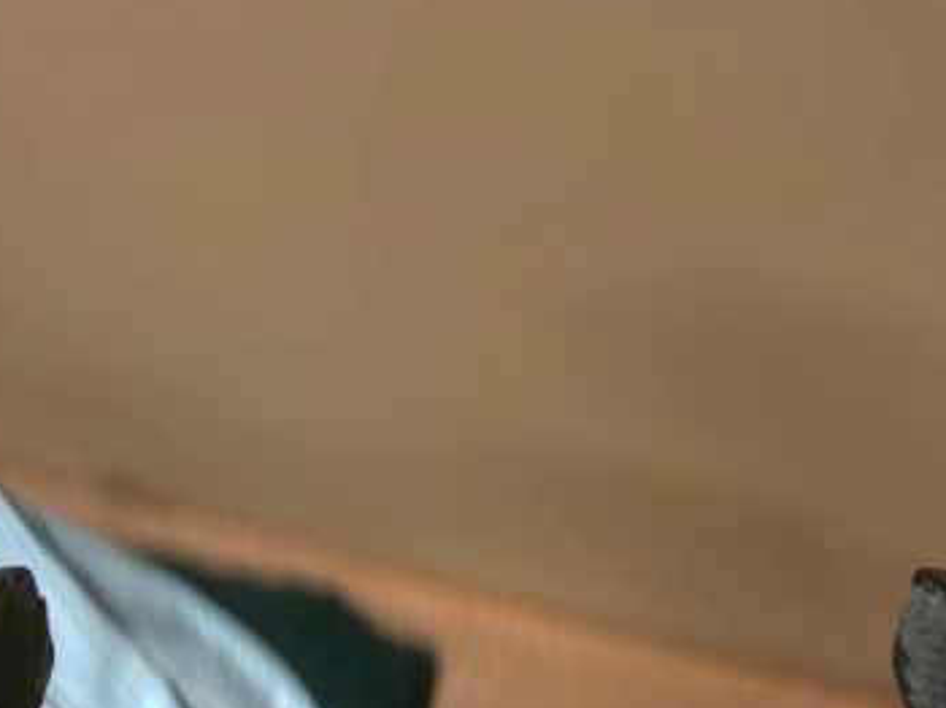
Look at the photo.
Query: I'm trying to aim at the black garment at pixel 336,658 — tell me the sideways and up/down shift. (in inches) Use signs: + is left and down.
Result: 2.5, 9.8
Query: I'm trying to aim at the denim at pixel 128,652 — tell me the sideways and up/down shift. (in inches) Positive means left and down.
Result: 5.9, 8.9
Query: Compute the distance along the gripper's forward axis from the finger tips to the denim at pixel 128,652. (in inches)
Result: 7.7
